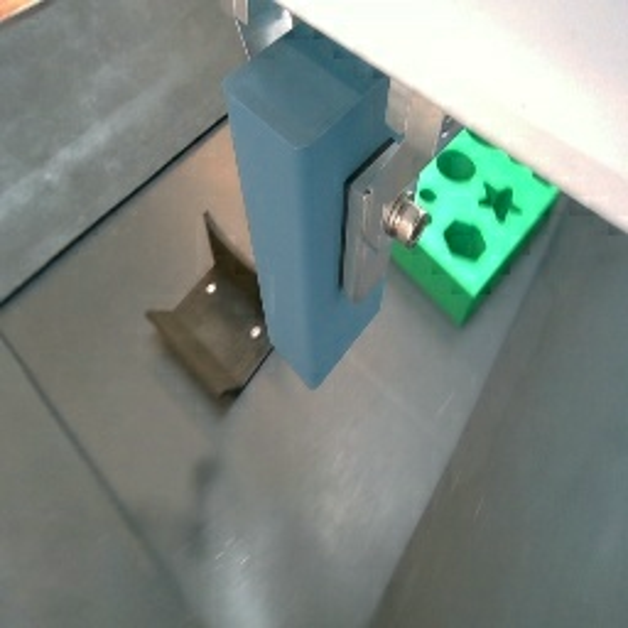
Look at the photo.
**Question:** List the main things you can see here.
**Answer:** Blue block, metal bracket with a bolt, green block with holes, dark piece with raised ends, grey surface

**Question:** hey which is further back, the point at (x=332, y=192) or the point at (x=496, y=288)
**Answer:** the point at (x=496, y=288)

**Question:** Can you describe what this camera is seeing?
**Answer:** A blue rectangular block hangs in front of the camera, next to a metal bracket with a bolt. Behind it, a dark brown or black piece with raised ends and a bright green block with shaped holes rest on a grey surface. A pale, blurry edge cuts across the upper right corner.

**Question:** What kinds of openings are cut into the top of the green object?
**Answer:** Round, star and hexagon-like holes

